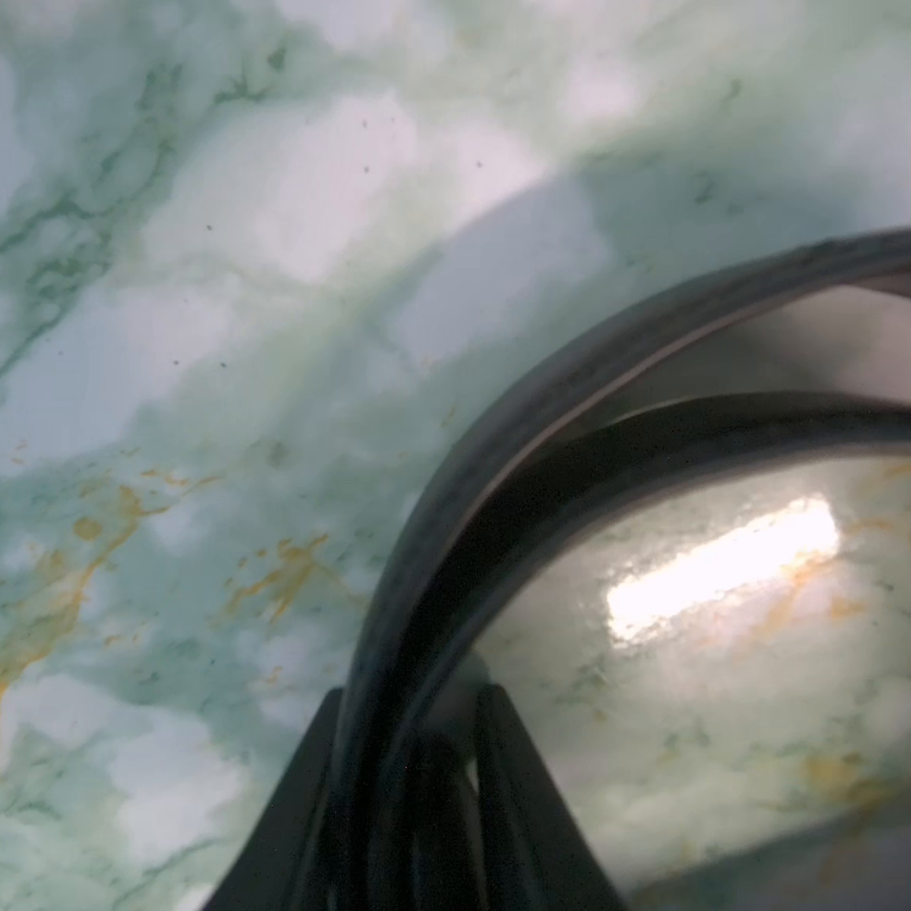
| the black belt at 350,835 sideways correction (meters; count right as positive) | -0.007 |
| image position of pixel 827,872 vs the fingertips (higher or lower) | lower |
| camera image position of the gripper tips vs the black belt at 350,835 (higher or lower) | higher |
